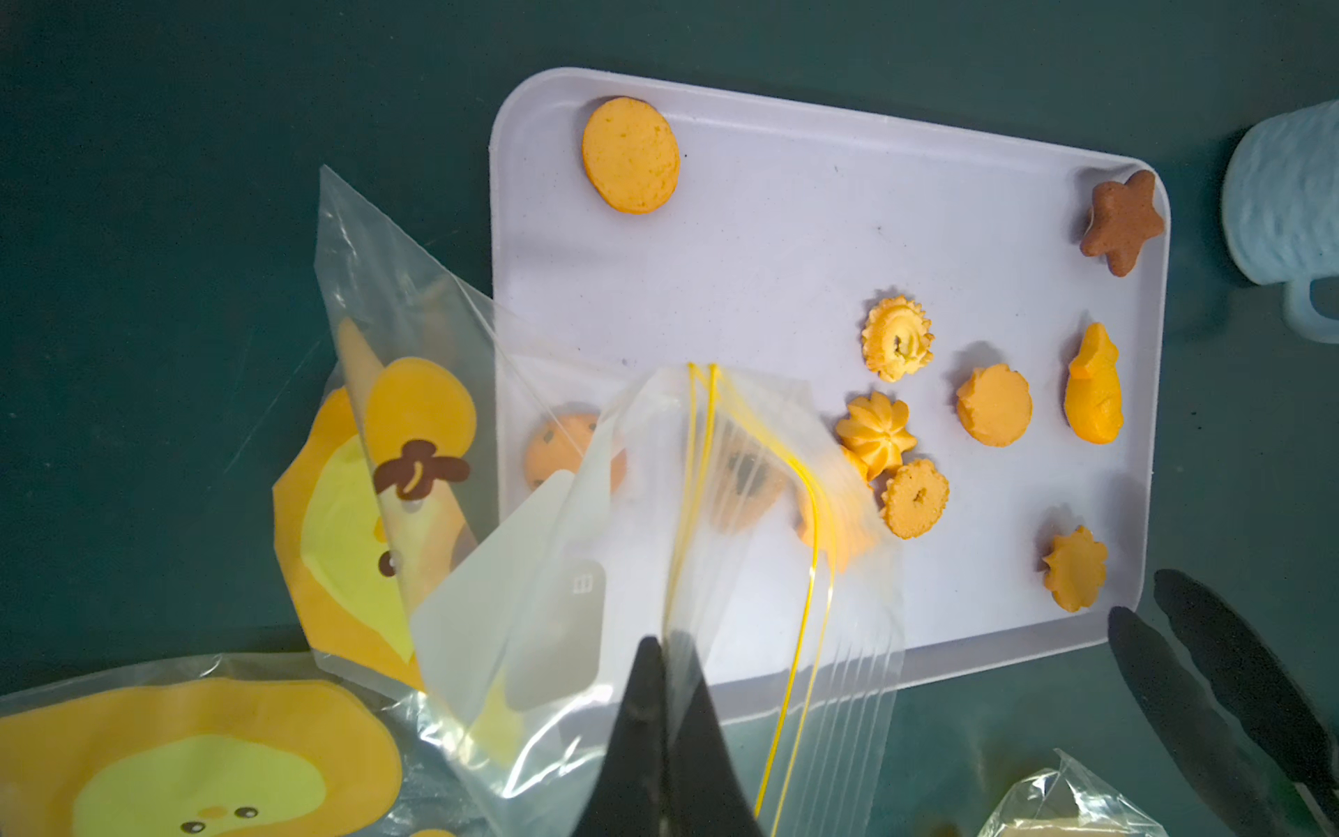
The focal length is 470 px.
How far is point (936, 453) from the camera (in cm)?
25.4
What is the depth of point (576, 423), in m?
0.19
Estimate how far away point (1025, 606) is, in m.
0.28
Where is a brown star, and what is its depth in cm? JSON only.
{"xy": [1127, 222], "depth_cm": 25.9}
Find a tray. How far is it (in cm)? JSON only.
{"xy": [830, 210], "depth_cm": 22.6}
